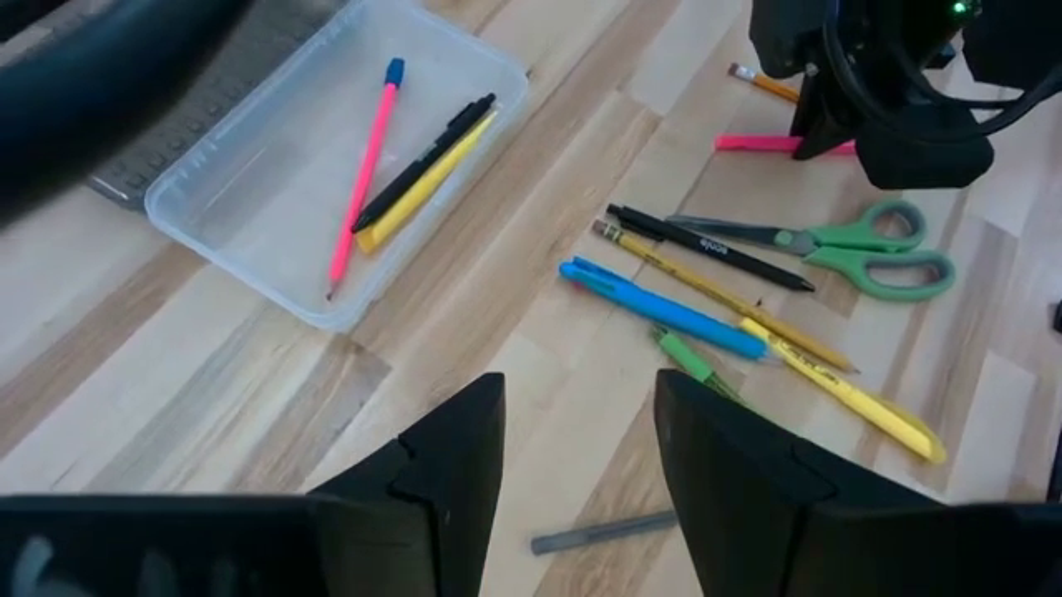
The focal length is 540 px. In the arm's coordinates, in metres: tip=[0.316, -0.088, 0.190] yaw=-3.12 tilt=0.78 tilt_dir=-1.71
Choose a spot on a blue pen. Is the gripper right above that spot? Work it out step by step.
Blue pen: pixel (654, 305)
Spot straight below the gripper: (499, 488)
Error right in the picture: about 0.090 m
Error up in the picture: about 0.105 m
Picture right, in the arm's axes = (cos(yaw), sin(yaw)) = (cos(-3.12), sin(-3.12)) = (-1.000, -0.022)
Picture up, in the arm's axes = (-sin(yaw), cos(yaw)) = (0.022, -1.000)
Move = error right * picture right + error up * picture up = 0.090 * (-1.000, -0.022) + 0.105 * (0.022, -1.000) = (-0.088, -0.107) m
Goal = tip + move = (0.316, -0.088) + (-0.088, -0.107) = (0.228, -0.195) m
Length of the move = sqrt((-0.088)^2 + (-0.107)^2) = 0.139 m
Lined up (within 0.02 m)? 0.139 >= 0.02, so no
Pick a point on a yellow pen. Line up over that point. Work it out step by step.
Yellow pen: pixel (415, 188)
Spot straight below the gripper: (499, 488)
Error right in the picture: about -0.059 m
Error up in the picture: about 0.177 m
Picture right, in the arm's axes = (cos(yaw), sin(yaw)) = (cos(-3.12), sin(-3.12)) = (-1.000, -0.022)
Picture up, in the arm's axes = (-sin(yaw), cos(yaw)) = (0.022, -1.000)
Move = error right * picture right + error up * picture up = -0.059 * (-1.000, -0.022) + 0.177 * (0.022, -1.000) = (0.063, -0.176) m
Goal = tip + move = (0.316, -0.088) + (0.063, -0.176) = (0.379, -0.264) m
Length of the move = sqrt(0.063^2 + (-0.176)^2) = 0.187 m
Lined up before the move (within 0.02 m)? 0.187 >= 0.02, so no
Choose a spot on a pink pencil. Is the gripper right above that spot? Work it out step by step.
Pink pencil: pixel (367, 174)
Spot straight below the gripper: (499, 488)
Error right in the picture: about -0.091 m
Error up in the picture: about 0.187 m
Picture right, in the arm's axes = (cos(yaw), sin(yaw)) = (cos(-3.12), sin(-3.12)) = (-1.000, -0.022)
Picture up, in the arm's axes = (-sin(yaw), cos(yaw)) = (0.022, -1.000)
Move = error right * picture right + error up * picture up = -0.091 * (-1.000, -0.022) + 0.187 * (0.022, -1.000) = (0.095, -0.185) m
Goal = tip + move = (0.316, -0.088) + (0.095, -0.185) = (0.411, -0.273) m
Length of the move = sqrt(0.095^2 + (-0.185)^2) = 0.208 m
Lined up (within 0.02 m)? 0.208 >= 0.02, so no
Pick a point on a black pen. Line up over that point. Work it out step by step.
Black pen: pixel (706, 249)
Spot straight below the gripper: (499, 488)
Error right in the picture: about 0.130 m
Error up in the picture: about 0.148 m
Picture right, in the arm's axes = (cos(yaw), sin(yaw)) = (cos(-3.12), sin(-3.12)) = (-1.000, -0.022)
Picture up, in the arm's axes = (-sin(yaw), cos(yaw)) = (0.022, -1.000)
Move = error right * picture right + error up * picture up = 0.130 * (-1.000, -0.022) + 0.148 * (0.022, -1.000) = (-0.127, -0.151) m
Goal = tip + move = (0.316, -0.088) + (-0.127, -0.151) = (0.189, -0.239) m
Length of the move = sqrt((-0.127)^2 + (-0.151)^2) = 0.197 m
Lined up before the move (within 0.02 m)? 0.197 >= 0.02, so no
